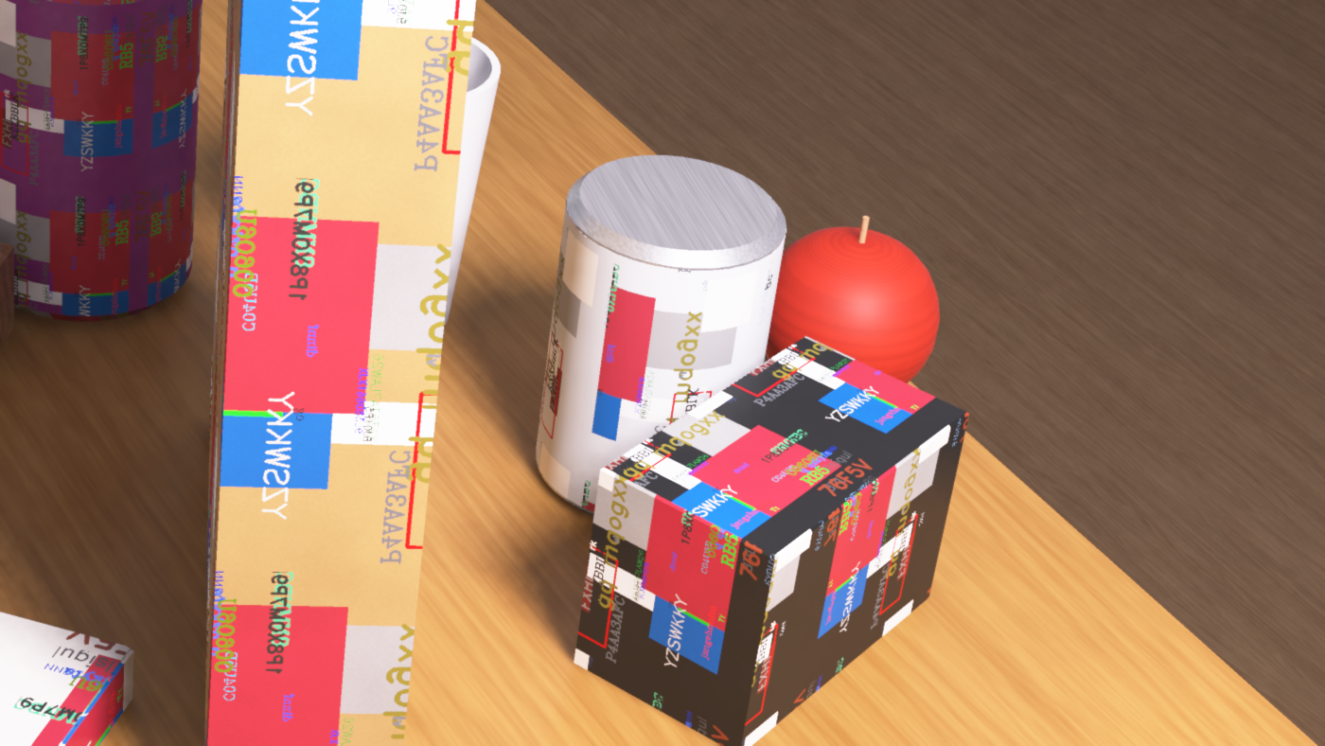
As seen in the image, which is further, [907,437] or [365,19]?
[907,437]

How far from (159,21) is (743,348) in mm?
236

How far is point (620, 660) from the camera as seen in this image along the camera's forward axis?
0.849m

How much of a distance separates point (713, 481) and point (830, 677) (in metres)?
0.088

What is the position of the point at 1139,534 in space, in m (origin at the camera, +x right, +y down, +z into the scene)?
(0.412, 0.140, 2.346)

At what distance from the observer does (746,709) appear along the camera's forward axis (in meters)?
0.824

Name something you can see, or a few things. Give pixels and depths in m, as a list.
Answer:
- can [651, 308]: 0.881 m

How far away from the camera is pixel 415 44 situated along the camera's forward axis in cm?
65.2

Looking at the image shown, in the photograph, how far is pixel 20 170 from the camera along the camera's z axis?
96.2 centimetres

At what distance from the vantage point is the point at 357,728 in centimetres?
76.3

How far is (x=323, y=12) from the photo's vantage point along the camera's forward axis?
2.115 feet

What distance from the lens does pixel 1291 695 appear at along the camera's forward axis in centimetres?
217.5

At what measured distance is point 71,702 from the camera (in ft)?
2.580

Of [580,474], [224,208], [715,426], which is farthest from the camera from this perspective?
[580,474]

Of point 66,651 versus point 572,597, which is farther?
point 572,597

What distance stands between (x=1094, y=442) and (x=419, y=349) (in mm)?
1825

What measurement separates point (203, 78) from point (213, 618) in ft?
1.596

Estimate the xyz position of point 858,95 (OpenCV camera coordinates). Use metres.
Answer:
(0.219, -0.310, 3.027)
